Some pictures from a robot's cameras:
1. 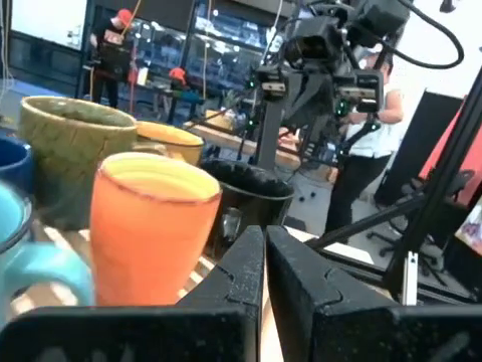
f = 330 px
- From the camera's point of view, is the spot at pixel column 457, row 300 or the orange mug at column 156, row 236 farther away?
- The spot at pixel column 457, row 300, by depth.
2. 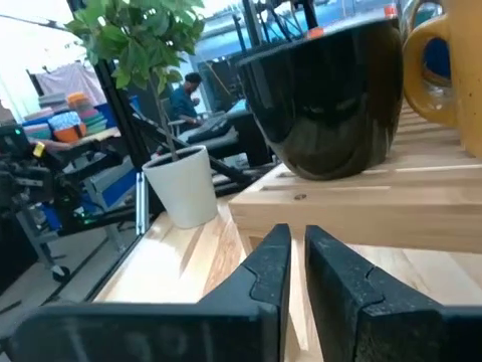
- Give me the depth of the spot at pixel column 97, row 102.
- Close to 261.1 centimetres.
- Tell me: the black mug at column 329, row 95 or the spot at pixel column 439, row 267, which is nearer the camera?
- The black mug at column 329, row 95 is closer.
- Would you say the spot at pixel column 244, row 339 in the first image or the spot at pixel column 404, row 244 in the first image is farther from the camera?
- It would be the spot at pixel column 404, row 244 in the first image.
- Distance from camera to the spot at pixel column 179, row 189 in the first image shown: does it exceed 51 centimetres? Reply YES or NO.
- NO.
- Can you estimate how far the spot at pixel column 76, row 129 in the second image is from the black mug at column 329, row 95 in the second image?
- It's about 228.9 centimetres.
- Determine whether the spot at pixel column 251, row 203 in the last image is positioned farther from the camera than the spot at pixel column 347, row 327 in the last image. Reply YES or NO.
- YES.
